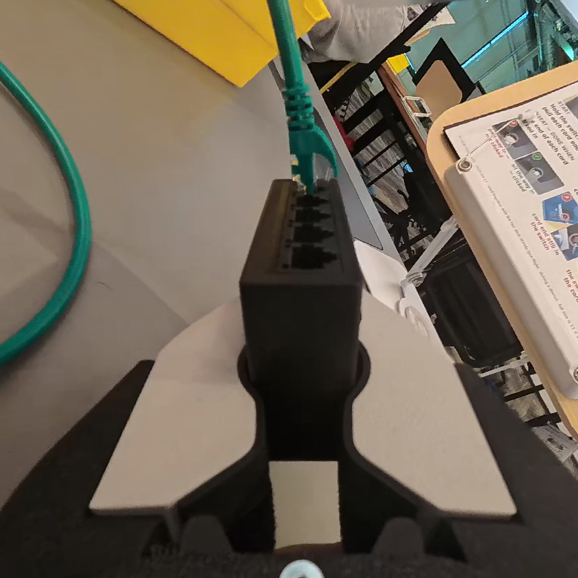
What depth does the camera see the black switch at pixel (301, 292) at?
A. 123 millimeters B. 73 millimeters
=> B.
What's the camera depth reading for the surface at (299, 493)?
A. 63 millimeters B. 128 millimeters C. 90 millimeters D. 183 millimeters
=> D.
Can you tell me which is farther away, the surface at (296, 28) or the surface at (106, 131)?
A. the surface at (106, 131) B. the surface at (296, 28)
=> B.
does the surface at (4, 119) exceed 100 millimeters in distance from the camera
A. No B. Yes
=> B.
Could you estimate how far the surface at (369, 518) is from the camera?
A. 666 millimeters B. 146 millimeters C. 311 millimeters D. 68 millimeters
=> D.
Hey, which is nearer the camera, the surface at (30, 101) or the surface at (449, 519)?
A. the surface at (30, 101) B. the surface at (449, 519)
=> B.
